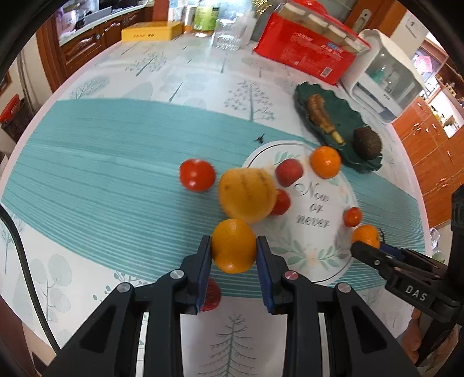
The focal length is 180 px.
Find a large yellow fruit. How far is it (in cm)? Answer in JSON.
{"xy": [247, 191], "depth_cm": 14.0}
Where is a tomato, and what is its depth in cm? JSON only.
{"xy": [197, 177], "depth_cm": 16.4}
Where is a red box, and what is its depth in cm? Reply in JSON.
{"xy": [319, 62], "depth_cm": 35.6}
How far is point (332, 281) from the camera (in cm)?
17.7
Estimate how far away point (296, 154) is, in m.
0.241
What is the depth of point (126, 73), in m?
0.244
